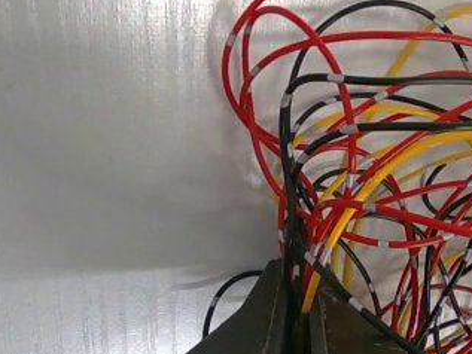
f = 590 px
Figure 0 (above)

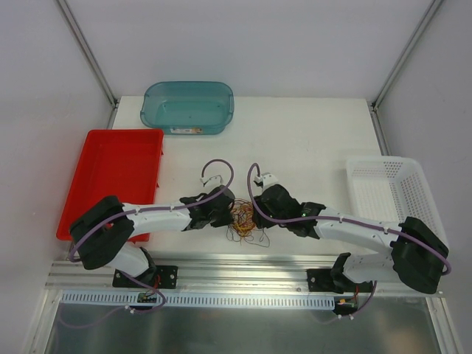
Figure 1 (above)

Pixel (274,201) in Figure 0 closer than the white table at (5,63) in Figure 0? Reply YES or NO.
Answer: NO
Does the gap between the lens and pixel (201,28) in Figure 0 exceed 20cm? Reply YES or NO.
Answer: NO
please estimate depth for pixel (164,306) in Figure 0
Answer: 14.5cm
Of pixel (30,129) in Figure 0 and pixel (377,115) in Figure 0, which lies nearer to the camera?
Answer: pixel (30,129) in Figure 0
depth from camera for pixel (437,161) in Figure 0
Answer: 15.3cm
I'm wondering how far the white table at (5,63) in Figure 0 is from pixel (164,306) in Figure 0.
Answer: 6.7cm
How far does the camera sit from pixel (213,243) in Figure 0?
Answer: 14.4cm
